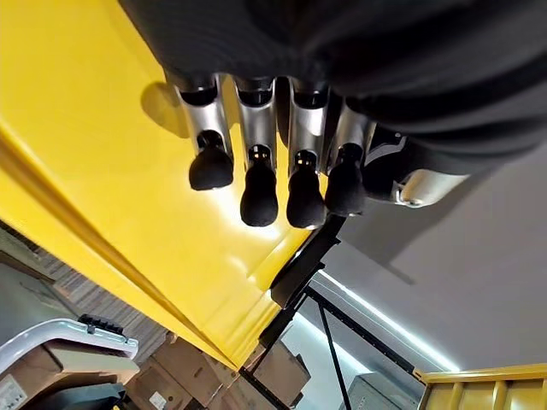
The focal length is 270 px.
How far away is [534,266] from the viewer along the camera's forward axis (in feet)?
2.417

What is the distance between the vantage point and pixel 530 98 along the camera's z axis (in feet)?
0.183

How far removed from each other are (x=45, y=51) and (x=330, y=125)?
0.325 ft

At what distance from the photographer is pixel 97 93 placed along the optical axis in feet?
0.314

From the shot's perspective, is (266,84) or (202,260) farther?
(202,260)

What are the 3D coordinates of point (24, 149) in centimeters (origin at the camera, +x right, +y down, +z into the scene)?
(-8.5, -2.4, 8.8)

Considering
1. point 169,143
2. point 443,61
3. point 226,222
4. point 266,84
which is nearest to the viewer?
point 443,61

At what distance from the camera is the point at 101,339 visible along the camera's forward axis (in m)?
0.592

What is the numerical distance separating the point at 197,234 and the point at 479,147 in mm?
181

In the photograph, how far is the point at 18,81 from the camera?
0.254 feet

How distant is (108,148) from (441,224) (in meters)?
0.898

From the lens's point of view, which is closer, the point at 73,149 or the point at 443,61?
the point at 443,61

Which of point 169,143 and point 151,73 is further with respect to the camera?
point 169,143

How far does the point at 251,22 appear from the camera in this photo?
0.059 metres

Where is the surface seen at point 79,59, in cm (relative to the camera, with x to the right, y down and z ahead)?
(-6.5, -5.2, 8.6)

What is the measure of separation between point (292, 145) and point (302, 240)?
0.414 m

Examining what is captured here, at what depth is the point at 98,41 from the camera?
0.087 metres

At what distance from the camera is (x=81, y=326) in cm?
52.9

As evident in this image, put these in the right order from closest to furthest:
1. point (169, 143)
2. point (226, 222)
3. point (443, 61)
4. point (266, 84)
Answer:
point (443, 61) → point (266, 84) → point (169, 143) → point (226, 222)

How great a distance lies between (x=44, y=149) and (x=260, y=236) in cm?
23.8

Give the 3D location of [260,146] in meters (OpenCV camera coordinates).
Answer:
(-0.008, -0.031, 0.112)

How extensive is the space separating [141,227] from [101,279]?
39 millimetres

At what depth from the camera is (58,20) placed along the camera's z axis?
7.6 cm
